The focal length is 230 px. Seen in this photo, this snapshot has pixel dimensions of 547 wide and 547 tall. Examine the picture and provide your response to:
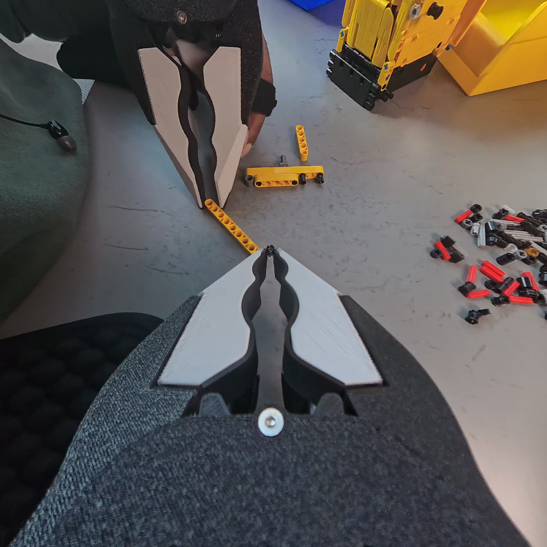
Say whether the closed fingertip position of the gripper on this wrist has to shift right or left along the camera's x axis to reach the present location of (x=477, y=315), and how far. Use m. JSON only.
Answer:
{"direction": "right", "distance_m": 0.145}

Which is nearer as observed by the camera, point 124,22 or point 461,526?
point 461,526

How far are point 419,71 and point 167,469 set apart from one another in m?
0.383

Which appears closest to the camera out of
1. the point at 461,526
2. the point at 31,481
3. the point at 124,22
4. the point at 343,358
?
the point at 461,526

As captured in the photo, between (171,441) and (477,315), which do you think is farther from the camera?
(477,315)

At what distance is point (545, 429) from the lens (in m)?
0.143

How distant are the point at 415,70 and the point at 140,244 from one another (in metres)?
0.334

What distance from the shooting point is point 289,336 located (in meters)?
0.078

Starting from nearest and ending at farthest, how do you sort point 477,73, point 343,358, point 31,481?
point 343,358
point 31,481
point 477,73

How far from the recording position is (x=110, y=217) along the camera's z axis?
0.196 m

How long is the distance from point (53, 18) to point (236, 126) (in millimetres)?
280

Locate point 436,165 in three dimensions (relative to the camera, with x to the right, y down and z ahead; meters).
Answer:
(0.157, -0.104, 0.221)

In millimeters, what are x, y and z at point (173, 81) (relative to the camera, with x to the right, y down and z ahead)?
(-66, -127, 152)

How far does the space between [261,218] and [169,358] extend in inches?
5.89

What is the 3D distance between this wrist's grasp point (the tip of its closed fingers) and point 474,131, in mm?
261

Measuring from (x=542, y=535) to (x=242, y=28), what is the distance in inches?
13.22

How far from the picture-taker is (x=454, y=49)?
241mm

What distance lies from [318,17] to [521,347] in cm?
44.5

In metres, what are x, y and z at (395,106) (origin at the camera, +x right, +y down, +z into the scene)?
(0.133, -0.183, 0.251)

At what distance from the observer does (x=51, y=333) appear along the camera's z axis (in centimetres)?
14.4

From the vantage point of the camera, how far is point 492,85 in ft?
0.813

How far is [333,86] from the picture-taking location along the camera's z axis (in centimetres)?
26.2

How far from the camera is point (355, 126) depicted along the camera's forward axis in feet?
0.785

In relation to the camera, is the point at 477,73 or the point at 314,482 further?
the point at 477,73

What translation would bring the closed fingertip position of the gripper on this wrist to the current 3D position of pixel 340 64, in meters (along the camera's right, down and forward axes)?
(0.072, -0.209, 0.093)

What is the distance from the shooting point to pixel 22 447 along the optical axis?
0.121 m

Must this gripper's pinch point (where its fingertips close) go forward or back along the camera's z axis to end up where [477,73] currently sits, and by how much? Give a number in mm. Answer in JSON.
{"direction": "forward", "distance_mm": 75}
